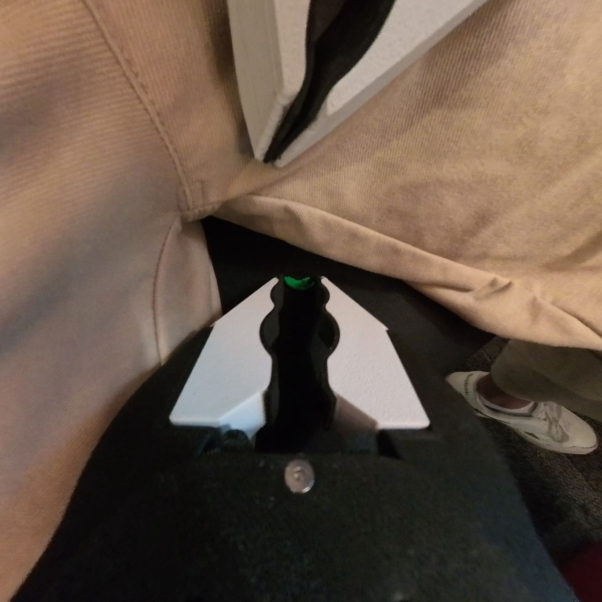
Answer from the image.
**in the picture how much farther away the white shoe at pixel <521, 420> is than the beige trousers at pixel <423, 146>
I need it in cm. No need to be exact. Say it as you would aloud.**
Forty centimetres

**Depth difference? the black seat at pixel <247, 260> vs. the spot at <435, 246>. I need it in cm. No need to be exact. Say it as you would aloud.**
Four centimetres

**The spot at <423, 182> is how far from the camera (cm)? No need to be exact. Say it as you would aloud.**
Nine centimetres

